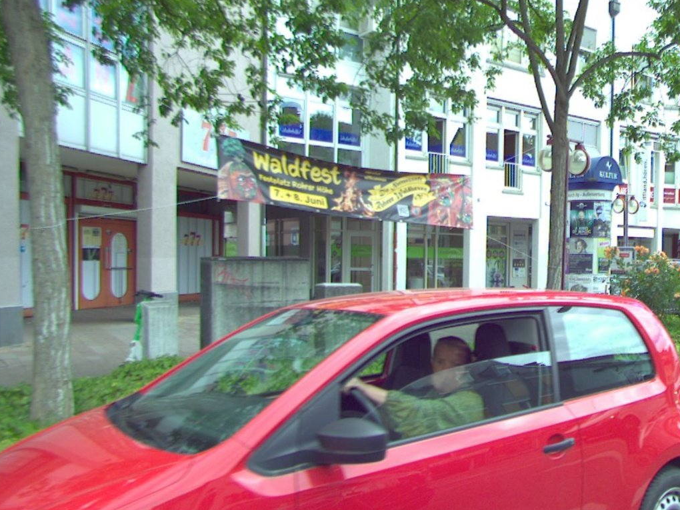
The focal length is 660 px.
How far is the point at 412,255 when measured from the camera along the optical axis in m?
23.6

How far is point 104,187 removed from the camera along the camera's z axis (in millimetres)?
18022

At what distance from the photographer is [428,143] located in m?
20.9

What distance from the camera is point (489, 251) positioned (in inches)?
1001

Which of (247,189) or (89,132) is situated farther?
(89,132)

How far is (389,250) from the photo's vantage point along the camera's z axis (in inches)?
787

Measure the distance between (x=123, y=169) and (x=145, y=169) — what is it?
2.12 meters

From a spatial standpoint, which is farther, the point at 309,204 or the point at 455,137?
the point at 455,137

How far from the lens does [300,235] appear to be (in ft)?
83.2

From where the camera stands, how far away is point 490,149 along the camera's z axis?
1019 inches

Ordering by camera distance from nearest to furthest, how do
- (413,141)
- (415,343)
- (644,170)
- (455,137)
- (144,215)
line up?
1. (415,343)
2. (144,215)
3. (413,141)
4. (455,137)
5. (644,170)

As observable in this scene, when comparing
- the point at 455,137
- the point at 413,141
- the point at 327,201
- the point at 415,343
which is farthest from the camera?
the point at 455,137

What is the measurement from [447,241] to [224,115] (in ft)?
69.9

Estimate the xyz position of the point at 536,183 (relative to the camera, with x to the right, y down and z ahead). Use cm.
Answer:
(701, -248, 2298)

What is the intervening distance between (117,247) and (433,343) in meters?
16.1

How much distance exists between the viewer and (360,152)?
825 inches

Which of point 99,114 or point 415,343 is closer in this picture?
point 415,343

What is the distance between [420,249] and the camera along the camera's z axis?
2378 cm

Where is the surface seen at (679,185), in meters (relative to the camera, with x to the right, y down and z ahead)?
(14.56, -2.94, 26.73)

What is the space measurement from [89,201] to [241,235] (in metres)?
3.68

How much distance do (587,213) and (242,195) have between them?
36.3 feet

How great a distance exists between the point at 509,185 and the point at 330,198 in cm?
1682

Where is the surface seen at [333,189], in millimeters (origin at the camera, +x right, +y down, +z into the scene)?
(-44, -643, 6932)
